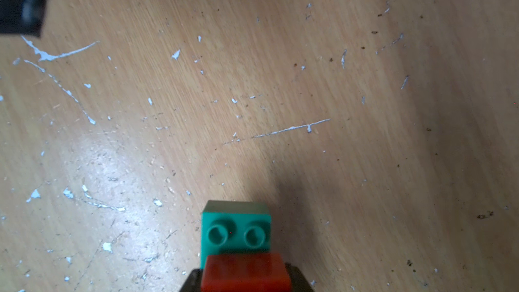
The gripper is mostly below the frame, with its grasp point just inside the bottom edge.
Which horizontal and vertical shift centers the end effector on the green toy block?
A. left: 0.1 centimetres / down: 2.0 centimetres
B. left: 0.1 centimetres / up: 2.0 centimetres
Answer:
B.
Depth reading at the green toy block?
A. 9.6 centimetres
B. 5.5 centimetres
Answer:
A.
